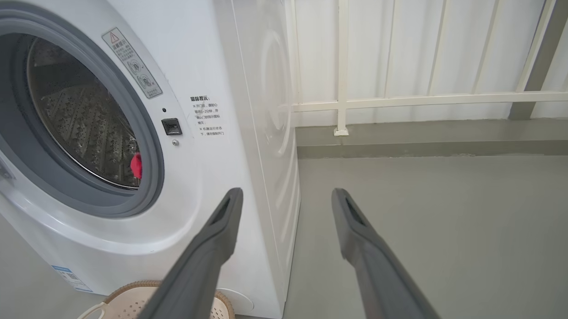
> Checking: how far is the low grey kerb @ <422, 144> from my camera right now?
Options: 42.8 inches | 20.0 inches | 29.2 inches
42.8 inches
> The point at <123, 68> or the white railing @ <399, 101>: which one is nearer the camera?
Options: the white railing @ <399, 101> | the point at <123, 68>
the point at <123, 68>
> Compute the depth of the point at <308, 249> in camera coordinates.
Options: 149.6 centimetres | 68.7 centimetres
68.7 centimetres
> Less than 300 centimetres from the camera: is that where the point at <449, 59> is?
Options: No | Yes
Yes
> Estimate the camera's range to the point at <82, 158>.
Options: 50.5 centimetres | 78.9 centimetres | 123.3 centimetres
50.5 centimetres
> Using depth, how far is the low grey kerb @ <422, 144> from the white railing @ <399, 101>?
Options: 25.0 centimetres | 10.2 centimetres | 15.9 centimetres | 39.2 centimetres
25.0 centimetres
